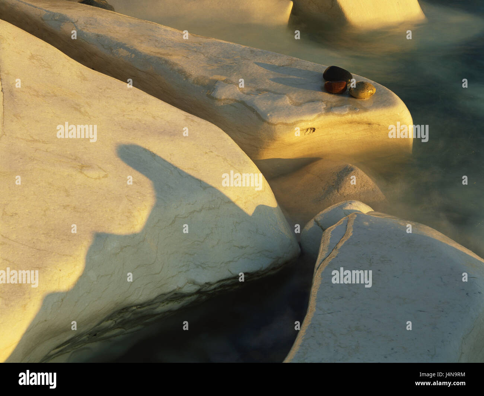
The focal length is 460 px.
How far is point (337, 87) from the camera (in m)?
3.416
